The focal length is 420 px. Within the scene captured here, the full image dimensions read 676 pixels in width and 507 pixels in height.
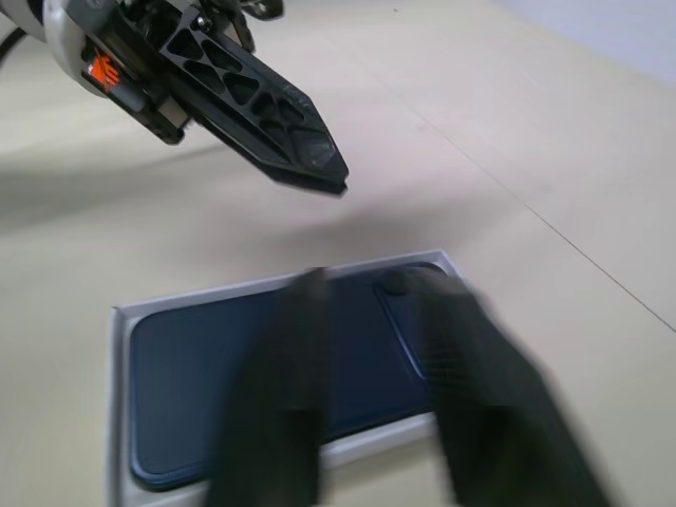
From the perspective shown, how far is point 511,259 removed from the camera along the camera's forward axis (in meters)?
0.261

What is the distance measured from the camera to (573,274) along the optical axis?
0.834 feet

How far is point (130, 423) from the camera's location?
0.164m

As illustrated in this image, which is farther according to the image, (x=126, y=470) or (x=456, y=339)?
(x=126, y=470)

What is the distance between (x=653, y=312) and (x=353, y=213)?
0.187 m

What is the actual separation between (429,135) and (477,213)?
0.371 feet

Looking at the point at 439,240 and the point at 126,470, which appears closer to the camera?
the point at 126,470

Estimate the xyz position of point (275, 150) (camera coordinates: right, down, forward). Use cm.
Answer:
(-2.0, -3.7, 14.9)

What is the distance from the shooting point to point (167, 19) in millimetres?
153

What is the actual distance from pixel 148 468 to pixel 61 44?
6.24 inches

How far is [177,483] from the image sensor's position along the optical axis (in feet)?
0.488

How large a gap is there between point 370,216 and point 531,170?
15.5 centimetres

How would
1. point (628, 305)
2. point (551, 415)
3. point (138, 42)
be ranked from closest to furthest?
point (551, 415)
point (138, 42)
point (628, 305)

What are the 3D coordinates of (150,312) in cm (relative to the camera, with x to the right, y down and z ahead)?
(-9.0, 2.9, 20.5)

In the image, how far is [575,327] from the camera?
0.735 feet

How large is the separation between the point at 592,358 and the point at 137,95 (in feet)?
0.791

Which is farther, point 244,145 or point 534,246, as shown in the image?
point 534,246

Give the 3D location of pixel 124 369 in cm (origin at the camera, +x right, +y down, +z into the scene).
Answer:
(-9.4, 5.2, 18.6)

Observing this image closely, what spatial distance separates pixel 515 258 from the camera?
0.262m

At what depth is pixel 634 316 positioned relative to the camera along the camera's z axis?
0.233 meters

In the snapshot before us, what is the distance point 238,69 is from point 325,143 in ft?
0.139

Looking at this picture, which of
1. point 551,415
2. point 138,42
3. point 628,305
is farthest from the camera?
point 628,305

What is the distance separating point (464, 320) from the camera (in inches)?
2.87
